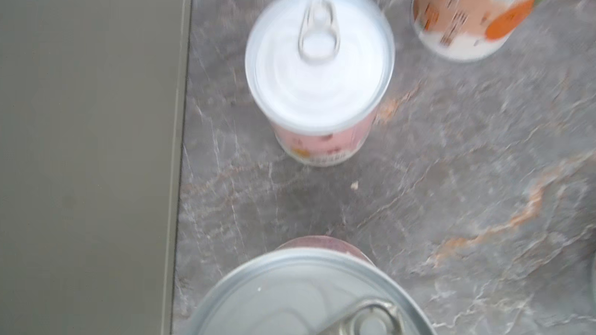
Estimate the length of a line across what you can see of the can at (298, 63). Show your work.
Physical span ≈ 7.5 cm
Edges: (247, 43), (382, 97)
Span in the image = √((382 − 247)² + (97 − 43)²) = 145 px
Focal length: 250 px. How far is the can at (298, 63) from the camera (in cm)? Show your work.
Distance from the camera = focal length × physical span / span in the image = 250 × 7.5 / 145 = 12.9 cm
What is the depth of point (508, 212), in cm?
16.8
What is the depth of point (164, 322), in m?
0.17
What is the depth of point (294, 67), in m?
0.13
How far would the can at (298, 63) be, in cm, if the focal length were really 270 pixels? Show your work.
Distance from the camera = focal length × physical span / span in the image = 270 × 7.5 / 145 = 14.0 cm
